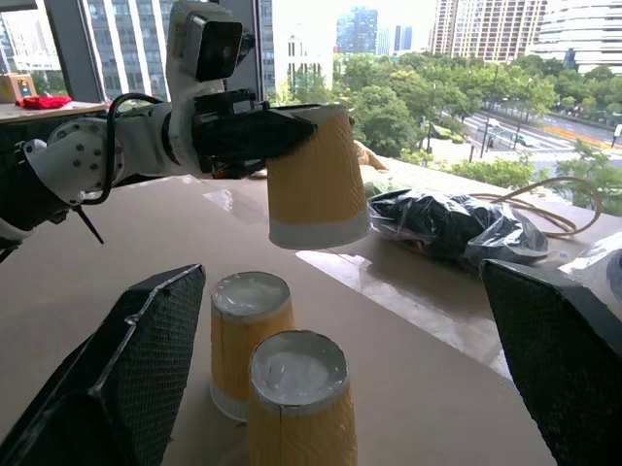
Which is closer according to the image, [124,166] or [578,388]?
[578,388]

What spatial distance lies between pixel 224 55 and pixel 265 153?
0.263 feet

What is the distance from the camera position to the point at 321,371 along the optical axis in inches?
7.36

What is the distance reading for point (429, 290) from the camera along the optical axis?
388 millimetres

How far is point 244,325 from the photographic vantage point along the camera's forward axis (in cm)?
23.8

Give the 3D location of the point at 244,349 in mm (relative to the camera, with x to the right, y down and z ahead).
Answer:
(-39, 73, 242)

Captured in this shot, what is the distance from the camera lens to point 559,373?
0.071 metres

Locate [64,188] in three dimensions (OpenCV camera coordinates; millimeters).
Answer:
(-189, -35, 299)

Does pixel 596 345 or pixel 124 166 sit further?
pixel 124 166

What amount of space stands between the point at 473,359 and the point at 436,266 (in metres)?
0.143

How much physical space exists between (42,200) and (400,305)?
1.047ft

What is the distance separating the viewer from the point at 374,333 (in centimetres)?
33.5

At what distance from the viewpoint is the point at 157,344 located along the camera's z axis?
0.073 meters

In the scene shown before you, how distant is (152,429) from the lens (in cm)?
6.9

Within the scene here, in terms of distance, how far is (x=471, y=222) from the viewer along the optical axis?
1.370ft

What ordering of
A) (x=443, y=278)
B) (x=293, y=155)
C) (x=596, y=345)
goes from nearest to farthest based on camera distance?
1. (x=596, y=345)
2. (x=293, y=155)
3. (x=443, y=278)

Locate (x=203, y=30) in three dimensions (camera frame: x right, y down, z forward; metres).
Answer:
(-0.066, -0.132, 0.248)

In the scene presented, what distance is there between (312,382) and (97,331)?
0.435 ft

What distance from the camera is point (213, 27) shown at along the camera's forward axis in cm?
25.3

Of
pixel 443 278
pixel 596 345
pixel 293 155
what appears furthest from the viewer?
pixel 443 278

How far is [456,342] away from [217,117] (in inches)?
10.16

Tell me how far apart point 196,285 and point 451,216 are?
388 mm
